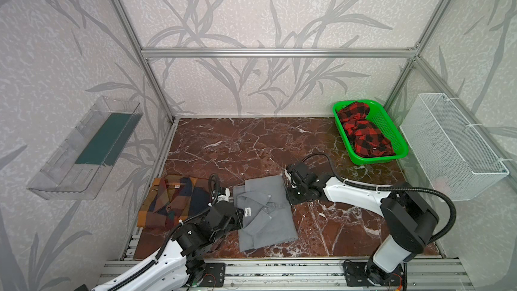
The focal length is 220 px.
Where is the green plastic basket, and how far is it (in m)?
(377, 115), 1.182 m
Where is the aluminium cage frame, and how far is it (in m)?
(147, 53), 0.962 m
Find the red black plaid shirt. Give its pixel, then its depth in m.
(367, 140), 1.062 m
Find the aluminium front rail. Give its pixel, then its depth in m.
(240, 274), 0.767 m
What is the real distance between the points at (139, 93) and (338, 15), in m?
0.919
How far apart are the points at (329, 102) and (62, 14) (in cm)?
111.7
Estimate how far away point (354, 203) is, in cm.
58.0
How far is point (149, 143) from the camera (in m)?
1.087
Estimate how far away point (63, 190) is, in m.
0.622
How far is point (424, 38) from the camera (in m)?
0.913
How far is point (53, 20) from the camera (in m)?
0.598
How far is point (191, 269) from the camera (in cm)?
63.9
